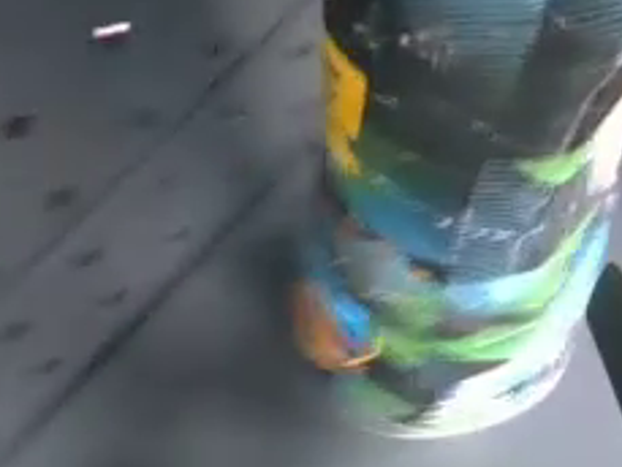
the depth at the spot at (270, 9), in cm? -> approx. 21.4 cm
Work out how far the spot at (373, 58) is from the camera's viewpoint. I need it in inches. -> approx. 5.3 in
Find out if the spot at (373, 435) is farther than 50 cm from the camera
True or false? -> false
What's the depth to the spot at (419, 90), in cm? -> approx. 13.5 cm
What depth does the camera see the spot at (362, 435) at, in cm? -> approx. 21.4 cm
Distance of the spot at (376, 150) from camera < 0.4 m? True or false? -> true
